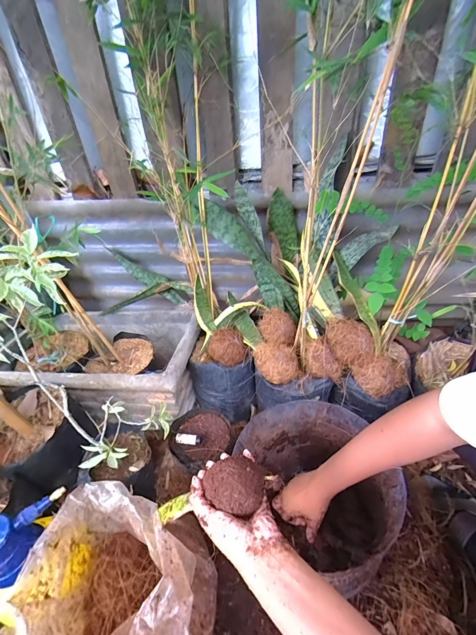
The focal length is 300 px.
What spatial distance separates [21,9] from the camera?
603mm

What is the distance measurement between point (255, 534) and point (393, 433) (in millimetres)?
211

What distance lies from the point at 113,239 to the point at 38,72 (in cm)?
39.3

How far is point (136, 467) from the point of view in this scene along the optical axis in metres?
0.612

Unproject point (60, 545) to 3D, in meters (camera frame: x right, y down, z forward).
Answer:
(-0.255, 0.328, 0.431)

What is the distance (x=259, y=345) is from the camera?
695 mm

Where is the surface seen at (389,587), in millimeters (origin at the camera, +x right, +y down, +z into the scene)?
(256, 455, 504)

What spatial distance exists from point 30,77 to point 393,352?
1.045 meters

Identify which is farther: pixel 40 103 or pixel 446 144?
pixel 40 103

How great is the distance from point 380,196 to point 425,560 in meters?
0.742

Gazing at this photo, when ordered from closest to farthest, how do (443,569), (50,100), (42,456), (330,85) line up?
(330,85), (443,569), (42,456), (50,100)

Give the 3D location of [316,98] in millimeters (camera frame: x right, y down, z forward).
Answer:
(108, -301, 412)

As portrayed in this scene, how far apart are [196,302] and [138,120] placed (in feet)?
1.442

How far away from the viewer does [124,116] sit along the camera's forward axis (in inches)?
27.87

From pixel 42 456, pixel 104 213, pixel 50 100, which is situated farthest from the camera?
pixel 104 213

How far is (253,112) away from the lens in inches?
26.03

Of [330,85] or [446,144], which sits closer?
[330,85]

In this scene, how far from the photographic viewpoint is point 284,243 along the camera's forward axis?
2.645 ft

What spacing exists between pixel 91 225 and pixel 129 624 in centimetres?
86.9

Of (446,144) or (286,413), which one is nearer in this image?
(286,413)

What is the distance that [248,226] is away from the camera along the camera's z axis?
2.410 ft

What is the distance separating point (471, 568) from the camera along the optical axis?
0.506 metres

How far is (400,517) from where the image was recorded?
40.4 centimetres
